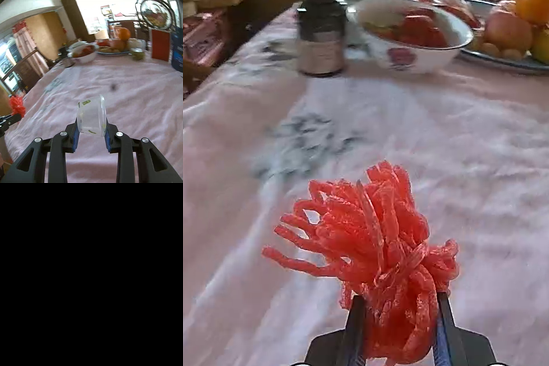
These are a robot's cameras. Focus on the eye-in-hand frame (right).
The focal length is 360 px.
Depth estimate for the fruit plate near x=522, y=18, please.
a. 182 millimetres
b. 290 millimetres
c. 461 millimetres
c. 461 millimetres
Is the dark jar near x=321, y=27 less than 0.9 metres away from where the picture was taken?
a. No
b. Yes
b. Yes
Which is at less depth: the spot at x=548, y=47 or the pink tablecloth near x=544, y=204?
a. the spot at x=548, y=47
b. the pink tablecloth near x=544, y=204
b. the pink tablecloth near x=544, y=204
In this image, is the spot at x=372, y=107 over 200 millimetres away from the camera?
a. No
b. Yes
b. Yes
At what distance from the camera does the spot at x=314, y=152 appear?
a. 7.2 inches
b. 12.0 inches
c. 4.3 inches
b. 12.0 inches
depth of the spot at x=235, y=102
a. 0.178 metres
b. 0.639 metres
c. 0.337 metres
c. 0.337 metres
